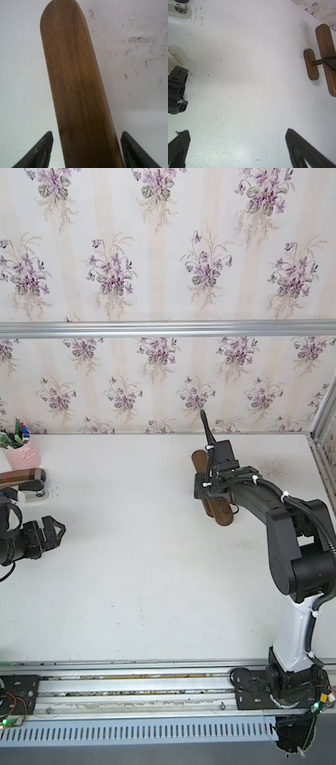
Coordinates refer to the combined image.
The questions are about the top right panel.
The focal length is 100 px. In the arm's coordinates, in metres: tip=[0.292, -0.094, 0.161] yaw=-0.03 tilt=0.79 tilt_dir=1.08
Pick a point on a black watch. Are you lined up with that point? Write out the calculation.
Black watch: at (171, 91)
Where the gripper would land, going straight down: (211, 115)
Error right in the picture ≈ -0.075 m
Error up in the picture ≈ 0.044 m
Picture right, in the arm's axes = (cos(yaw), sin(yaw)) = (cos(-0.03), sin(-0.03)) = (1.000, -0.030)
Picture up, in the arm's axes = (-sin(yaw), cos(yaw)) = (0.030, 1.000)
Move = error right × picture right + error up × picture up = -0.075 × (1.000, -0.030) + 0.044 × (0.030, 1.000) = (-0.074, 0.046) m
Target = tip + move = (0.292, -0.094) + (-0.074, 0.046) = (0.218, -0.048) m
Distance to move = √((-0.074)² + 0.046²) = 0.087 m
Lined up (within 0.02 m)? 0.087 ≥ 0.02, so no
